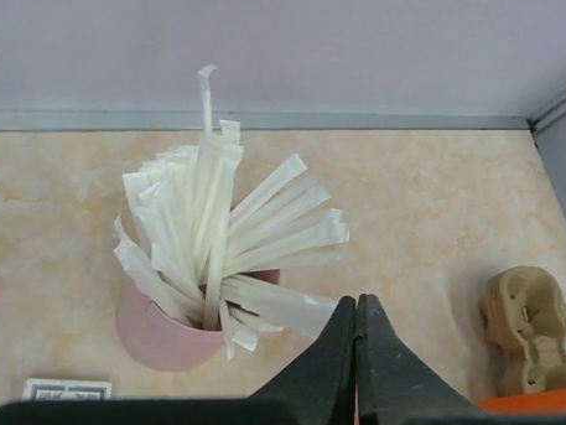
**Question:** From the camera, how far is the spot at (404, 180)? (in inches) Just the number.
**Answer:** 28.4

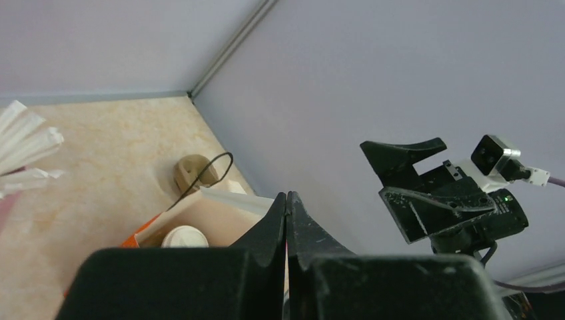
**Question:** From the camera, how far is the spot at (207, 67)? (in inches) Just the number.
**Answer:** 39.0

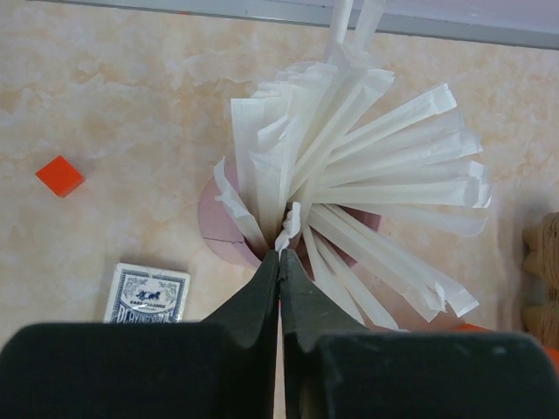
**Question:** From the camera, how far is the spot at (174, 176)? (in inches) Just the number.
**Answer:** 14.4

